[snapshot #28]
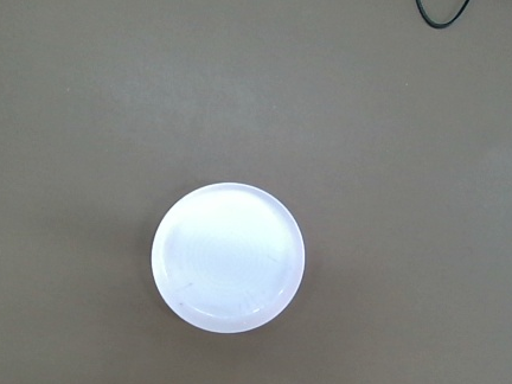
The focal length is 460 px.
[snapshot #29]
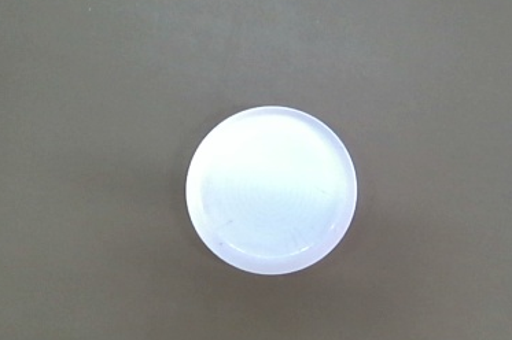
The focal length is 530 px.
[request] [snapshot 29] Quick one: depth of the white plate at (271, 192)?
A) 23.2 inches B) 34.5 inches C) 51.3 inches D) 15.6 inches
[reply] A) 23.2 inches
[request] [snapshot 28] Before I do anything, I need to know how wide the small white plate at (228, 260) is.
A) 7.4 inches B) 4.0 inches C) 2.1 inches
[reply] A) 7.4 inches
